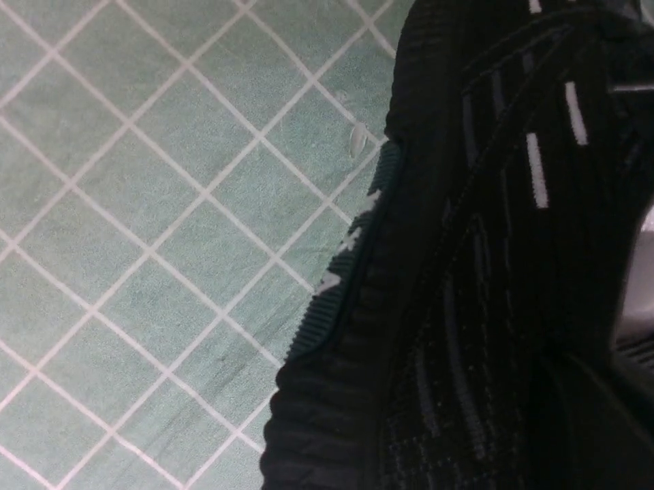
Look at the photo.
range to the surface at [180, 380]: 31.2 cm
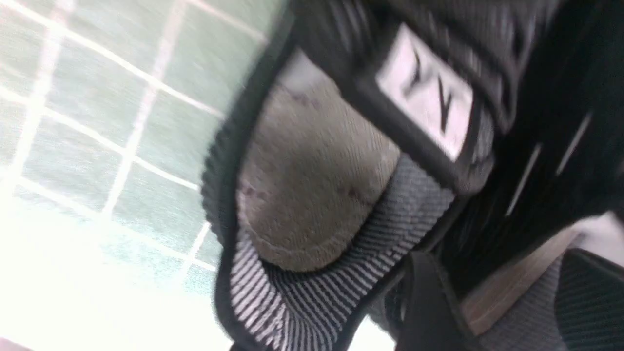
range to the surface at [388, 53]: 9.7 cm
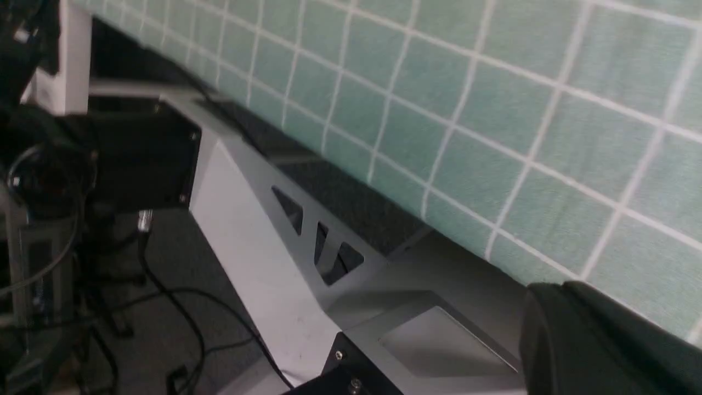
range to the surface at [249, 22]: 39.8 cm
